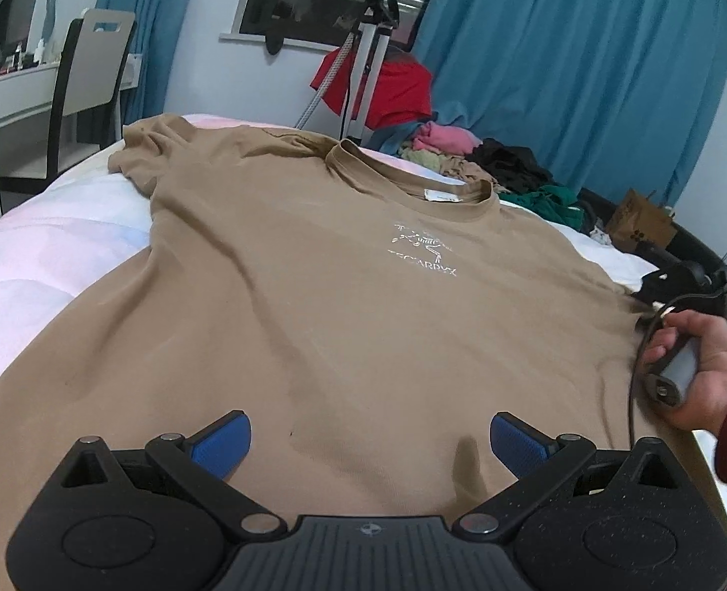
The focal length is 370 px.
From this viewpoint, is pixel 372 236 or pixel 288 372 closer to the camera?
pixel 288 372

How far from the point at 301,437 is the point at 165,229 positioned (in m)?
0.178

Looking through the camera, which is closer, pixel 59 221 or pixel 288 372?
pixel 288 372

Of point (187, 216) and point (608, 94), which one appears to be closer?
point (187, 216)

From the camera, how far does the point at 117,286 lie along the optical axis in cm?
18.0

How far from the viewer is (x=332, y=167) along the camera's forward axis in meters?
0.414

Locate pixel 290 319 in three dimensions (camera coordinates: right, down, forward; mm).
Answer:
(-42, 14, 212)

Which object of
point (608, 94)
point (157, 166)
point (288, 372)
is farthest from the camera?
point (608, 94)

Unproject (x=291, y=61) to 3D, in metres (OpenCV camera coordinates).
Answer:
(-0.308, -1.004, 1.351)

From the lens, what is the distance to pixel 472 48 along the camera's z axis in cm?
121.6

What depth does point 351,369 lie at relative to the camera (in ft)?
0.645

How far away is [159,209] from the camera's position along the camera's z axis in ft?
0.842

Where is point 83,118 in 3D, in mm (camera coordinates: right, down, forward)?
(-1280, -844, 1206)

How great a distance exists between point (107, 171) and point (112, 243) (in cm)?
15.6

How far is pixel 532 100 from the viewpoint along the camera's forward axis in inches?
53.33

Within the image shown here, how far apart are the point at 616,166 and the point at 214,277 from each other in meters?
1.908

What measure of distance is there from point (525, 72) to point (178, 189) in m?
1.573

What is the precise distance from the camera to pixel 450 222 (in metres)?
0.388

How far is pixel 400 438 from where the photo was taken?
0.168 m

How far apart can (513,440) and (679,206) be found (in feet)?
7.464

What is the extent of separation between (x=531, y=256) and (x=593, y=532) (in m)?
0.350

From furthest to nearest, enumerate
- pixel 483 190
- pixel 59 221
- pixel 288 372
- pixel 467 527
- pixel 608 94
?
pixel 608 94, pixel 483 190, pixel 59 221, pixel 288 372, pixel 467 527

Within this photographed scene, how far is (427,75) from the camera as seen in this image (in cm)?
109.2
